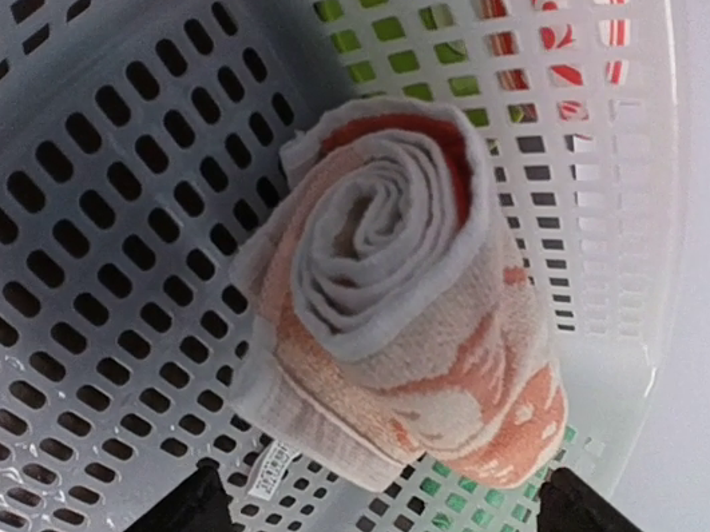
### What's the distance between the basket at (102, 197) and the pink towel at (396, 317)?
~0.074 metres

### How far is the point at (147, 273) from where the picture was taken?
0.108 metres, roughly.

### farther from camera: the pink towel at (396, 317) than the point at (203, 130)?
no

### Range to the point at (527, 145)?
Approximately 0.115 metres.

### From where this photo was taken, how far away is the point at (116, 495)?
0.112 metres, roughly.

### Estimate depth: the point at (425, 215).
Around 0.092 metres.

